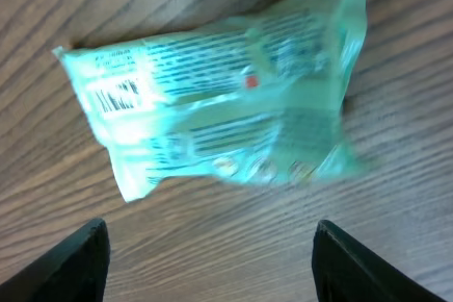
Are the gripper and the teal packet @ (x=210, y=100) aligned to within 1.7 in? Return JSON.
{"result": true}
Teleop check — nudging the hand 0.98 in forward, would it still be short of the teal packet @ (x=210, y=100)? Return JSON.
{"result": true}
